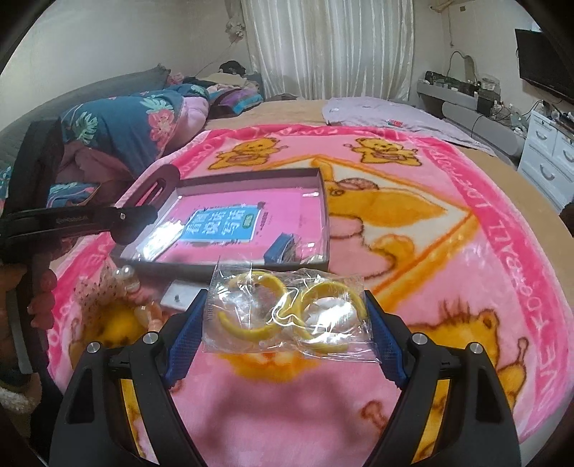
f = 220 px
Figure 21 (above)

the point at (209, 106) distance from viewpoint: 112 cm.
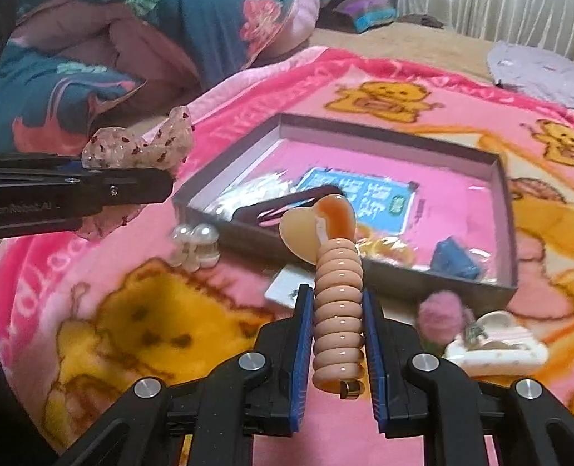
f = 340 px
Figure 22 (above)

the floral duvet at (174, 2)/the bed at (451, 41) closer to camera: The floral duvet.
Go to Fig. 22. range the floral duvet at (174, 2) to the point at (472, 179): 54 cm.
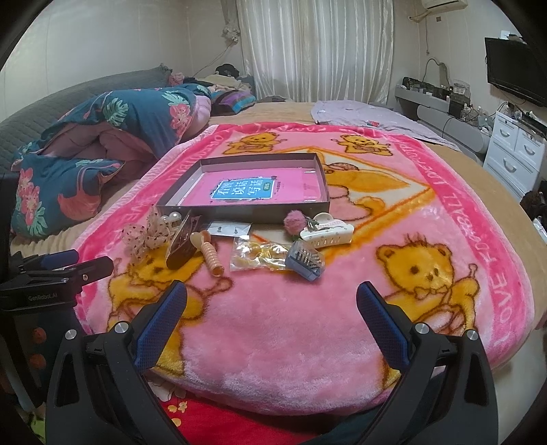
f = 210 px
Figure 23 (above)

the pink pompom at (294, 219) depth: 29 cm.
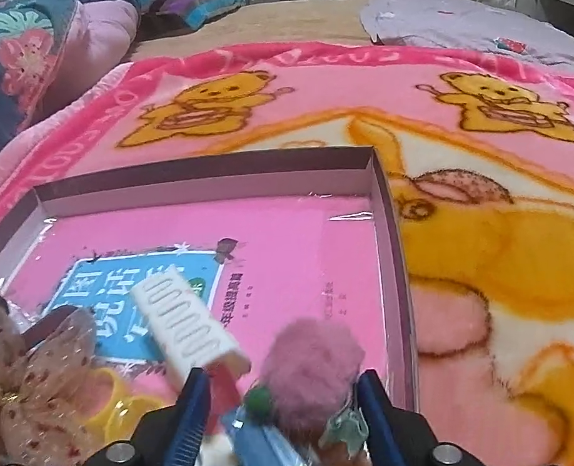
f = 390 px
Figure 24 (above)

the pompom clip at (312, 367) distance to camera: 12 cm.
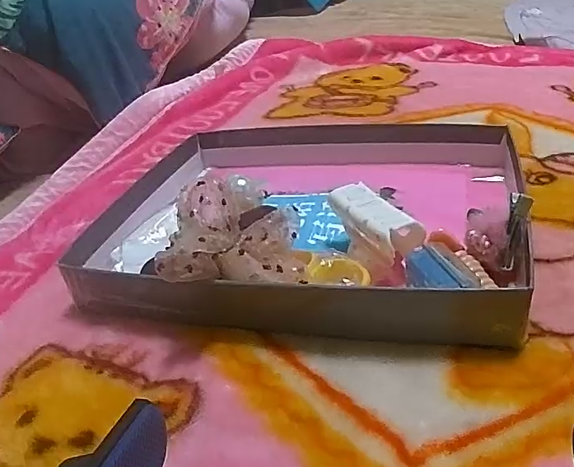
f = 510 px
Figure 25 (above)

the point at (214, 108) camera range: 67 cm.
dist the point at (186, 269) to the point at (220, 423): 8 cm.
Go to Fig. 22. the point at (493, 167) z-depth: 35 cm.
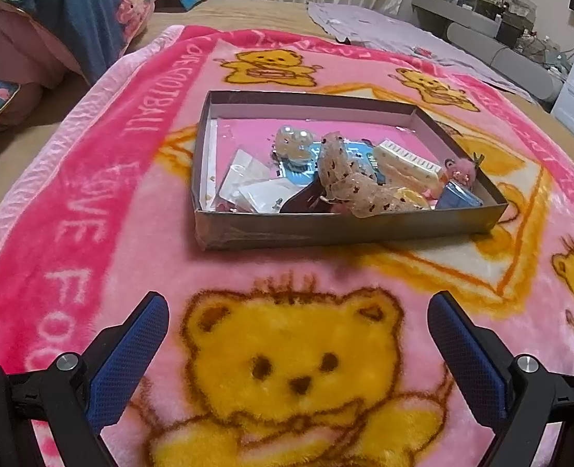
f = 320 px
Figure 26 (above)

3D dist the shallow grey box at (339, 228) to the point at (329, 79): 40 cm.
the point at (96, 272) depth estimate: 21 cm.
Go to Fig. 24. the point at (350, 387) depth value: 12 cm.
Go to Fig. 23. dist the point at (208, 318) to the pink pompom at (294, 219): 17 cm.
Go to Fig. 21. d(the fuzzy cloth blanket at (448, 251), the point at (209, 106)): 138 cm.
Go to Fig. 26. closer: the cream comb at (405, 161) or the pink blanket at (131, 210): The pink blanket.
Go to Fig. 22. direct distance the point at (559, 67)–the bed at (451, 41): 51 cm.
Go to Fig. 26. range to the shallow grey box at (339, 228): 24 cm.
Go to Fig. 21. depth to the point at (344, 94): 217 cm.
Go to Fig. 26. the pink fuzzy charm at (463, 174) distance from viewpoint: 30 cm.
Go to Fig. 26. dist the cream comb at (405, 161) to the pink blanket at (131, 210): 26 cm.
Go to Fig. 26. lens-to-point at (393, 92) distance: 54 cm.
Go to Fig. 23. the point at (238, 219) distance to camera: 33 cm.
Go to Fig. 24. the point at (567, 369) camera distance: 15 cm.
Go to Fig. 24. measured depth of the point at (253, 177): 28 cm.
